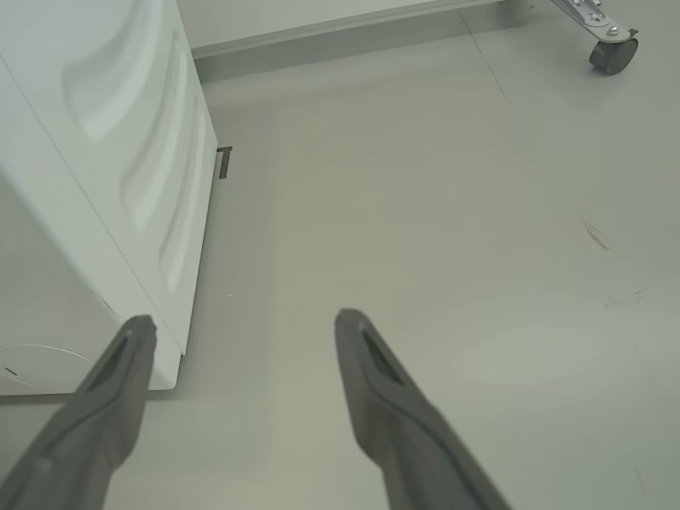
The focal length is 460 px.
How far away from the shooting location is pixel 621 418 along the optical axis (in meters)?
0.450

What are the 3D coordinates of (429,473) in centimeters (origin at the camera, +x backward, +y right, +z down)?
(-7.2, 1.3, 3.3)

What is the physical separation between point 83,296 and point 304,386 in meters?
0.247

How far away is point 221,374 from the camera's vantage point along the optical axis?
483 millimetres

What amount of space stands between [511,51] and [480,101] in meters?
0.160

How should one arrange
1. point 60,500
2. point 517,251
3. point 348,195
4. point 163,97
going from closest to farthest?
point 60,500 < point 163,97 < point 517,251 < point 348,195

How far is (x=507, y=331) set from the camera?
0.513 meters

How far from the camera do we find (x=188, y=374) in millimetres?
484

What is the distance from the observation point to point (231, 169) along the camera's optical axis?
721mm

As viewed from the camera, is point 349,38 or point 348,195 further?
point 349,38

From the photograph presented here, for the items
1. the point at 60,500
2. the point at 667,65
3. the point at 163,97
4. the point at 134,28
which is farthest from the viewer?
the point at 667,65

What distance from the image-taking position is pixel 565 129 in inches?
28.24

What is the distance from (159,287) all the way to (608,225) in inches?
20.62

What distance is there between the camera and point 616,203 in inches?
24.53

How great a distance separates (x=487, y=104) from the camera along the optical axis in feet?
2.518

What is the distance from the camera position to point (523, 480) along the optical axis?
16.28 inches

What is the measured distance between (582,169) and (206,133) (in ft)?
1.699

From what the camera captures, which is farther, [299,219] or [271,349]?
[299,219]

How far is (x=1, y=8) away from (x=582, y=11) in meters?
0.852

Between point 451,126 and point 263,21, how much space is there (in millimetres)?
380

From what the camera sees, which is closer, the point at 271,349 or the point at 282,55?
the point at 271,349

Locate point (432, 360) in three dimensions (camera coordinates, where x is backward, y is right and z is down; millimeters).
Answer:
(-488, 91, 108)

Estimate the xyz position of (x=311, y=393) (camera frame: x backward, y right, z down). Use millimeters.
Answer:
(-466, -30, 142)
